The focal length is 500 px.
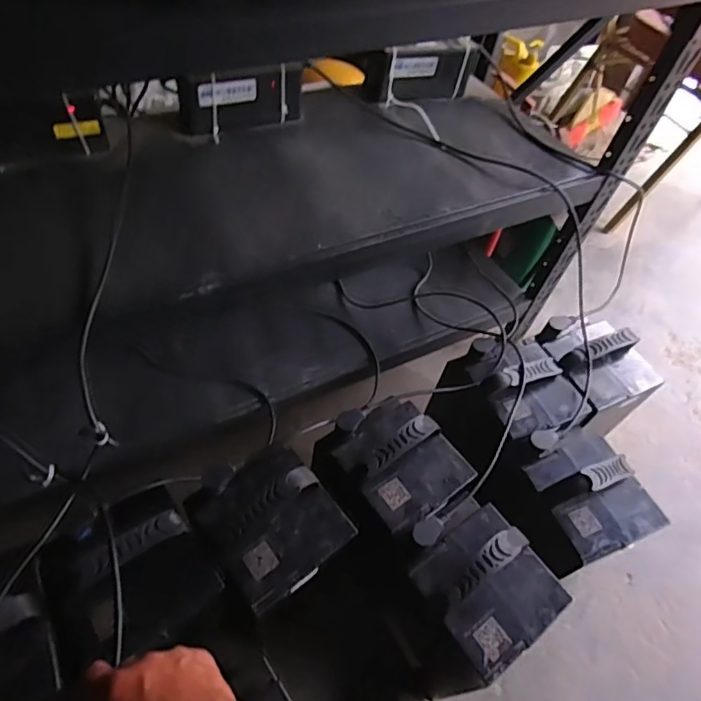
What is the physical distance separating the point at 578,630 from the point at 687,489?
373 millimetres

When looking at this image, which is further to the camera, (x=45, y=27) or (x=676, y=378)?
(x=676, y=378)

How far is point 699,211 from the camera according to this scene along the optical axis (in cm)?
152.5

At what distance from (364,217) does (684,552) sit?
2.732 feet

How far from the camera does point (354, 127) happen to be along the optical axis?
79.6 centimetres

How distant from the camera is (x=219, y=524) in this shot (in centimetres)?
61.6

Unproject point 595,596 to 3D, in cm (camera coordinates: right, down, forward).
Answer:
(41.1, 41.4, 86.6)

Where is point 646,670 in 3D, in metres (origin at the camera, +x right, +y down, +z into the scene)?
(0.465, 0.503, 0.815)

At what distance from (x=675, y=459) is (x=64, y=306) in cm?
111.8

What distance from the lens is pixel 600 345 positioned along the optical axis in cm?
83.6

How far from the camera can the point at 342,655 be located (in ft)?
2.346

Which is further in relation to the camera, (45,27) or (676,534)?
(676,534)

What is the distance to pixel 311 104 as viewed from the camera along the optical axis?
806mm

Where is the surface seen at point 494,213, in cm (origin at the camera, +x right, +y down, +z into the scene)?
(20.5, -19.7, 72.0)

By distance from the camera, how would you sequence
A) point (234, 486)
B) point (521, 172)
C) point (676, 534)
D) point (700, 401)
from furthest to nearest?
1. point (700, 401)
2. point (676, 534)
3. point (521, 172)
4. point (234, 486)

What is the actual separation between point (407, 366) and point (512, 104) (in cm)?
53.7

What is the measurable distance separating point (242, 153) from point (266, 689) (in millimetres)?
678

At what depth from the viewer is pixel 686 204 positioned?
1534 mm

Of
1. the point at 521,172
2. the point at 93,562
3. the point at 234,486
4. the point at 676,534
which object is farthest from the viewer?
the point at 676,534

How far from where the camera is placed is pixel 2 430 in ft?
1.522

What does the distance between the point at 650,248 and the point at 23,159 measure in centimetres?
154.9

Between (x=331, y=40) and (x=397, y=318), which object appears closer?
(x=331, y=40)

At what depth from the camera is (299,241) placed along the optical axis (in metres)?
0.619
